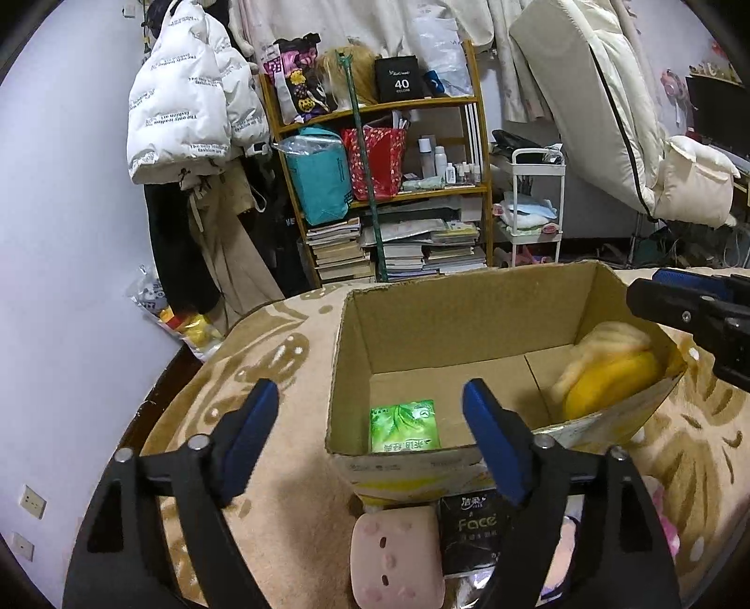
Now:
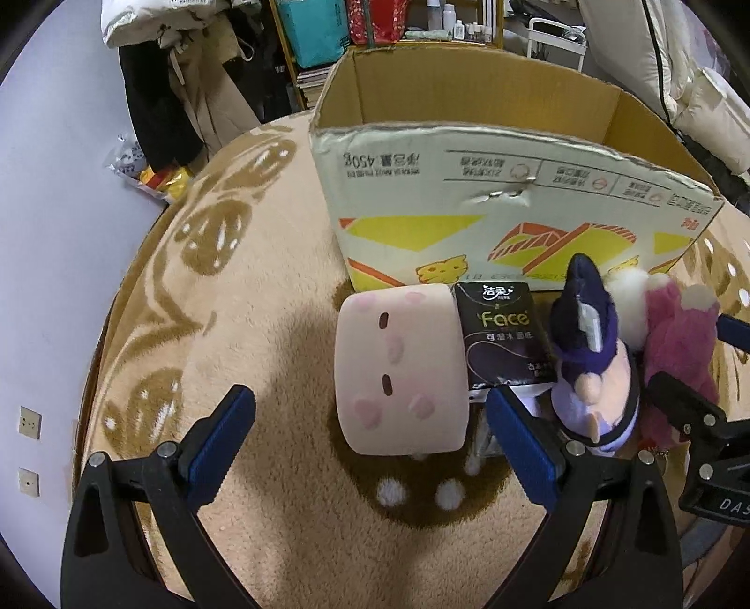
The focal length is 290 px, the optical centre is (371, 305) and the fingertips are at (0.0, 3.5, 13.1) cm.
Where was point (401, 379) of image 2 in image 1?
[394, 577]
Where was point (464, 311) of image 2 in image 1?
[445, 521]
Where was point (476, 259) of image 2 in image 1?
[454, 487]
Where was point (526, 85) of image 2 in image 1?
[509, 293]
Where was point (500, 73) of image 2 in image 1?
[485, 290]
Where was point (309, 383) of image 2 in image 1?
[330, 565]
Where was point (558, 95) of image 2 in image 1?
[537, 292]
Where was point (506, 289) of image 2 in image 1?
[480, 498]
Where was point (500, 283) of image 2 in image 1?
[476, 493]
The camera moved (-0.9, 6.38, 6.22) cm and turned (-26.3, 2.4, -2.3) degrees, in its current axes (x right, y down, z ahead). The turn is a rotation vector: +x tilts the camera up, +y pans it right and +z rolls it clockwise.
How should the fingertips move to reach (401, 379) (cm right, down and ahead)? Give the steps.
Same point in image 1: (394, 577)
Lens distortion: too large to triangulate
Depth by eye: about 10.4 cm
Right of the camera = (x - centre x) * depth / focal length = (401 - 371) * 10.4 / 290 = 1.1 cm
Down from the camera = (y - centre y) * depth / focal length = (379 - 305) * 10.4 / 290 = 2.7 cm
Offset = (right, down, depth) - fingertips = (1.1, 2.7, 10.4) - (0.0, 3.5, 13.1) = (1.1, -0.8, -2.7) cm
Is that point where the fingertips would close? maybe
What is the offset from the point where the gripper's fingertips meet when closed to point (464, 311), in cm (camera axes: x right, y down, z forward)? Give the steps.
Same point in image 1: (445, 521)
Lens distortion: too large to triangulate
Depth by eye: about 14.4 cm
Right of the camera: about 4.8 cm
Down from the camera: about 0.3 cm
Offset = (right, down, depth) - fingertips = (4.8, 0.3, 14.4) - (0.0, 3.5, 13.1) = (4.8, -3.2, 1.3) cm
Is that point where the fingertips would close? no
